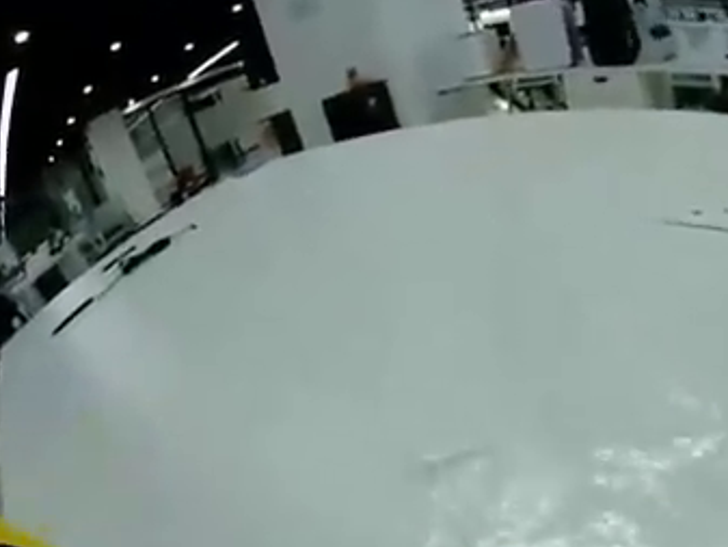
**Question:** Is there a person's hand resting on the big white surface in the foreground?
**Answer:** No, no hand there.

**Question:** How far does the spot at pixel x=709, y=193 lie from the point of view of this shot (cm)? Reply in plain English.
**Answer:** Roughly 38.6 cm.

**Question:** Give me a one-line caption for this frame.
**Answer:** A blurry, tilted view across a broad pale surface, with a cluttered room and a dark ceiling dotted with lights behind it.

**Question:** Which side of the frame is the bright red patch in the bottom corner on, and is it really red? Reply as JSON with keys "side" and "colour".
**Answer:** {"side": "left", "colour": "yellow, not red"}

